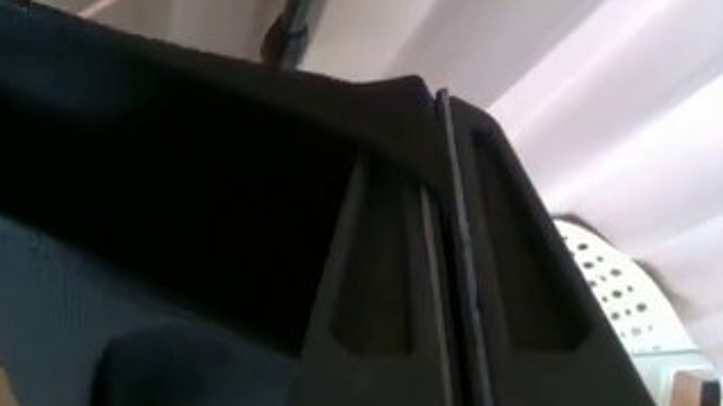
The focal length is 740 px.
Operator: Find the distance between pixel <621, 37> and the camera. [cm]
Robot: 76.0 centimeters.
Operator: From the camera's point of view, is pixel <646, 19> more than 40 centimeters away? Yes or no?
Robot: Yes.
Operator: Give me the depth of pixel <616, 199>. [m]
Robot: 1.076 meters.
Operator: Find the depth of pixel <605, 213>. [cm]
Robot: 112.6 centimeters.
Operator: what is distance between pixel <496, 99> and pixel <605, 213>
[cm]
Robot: 35.2 centimeters.
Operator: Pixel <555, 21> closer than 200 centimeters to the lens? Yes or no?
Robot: Yes.
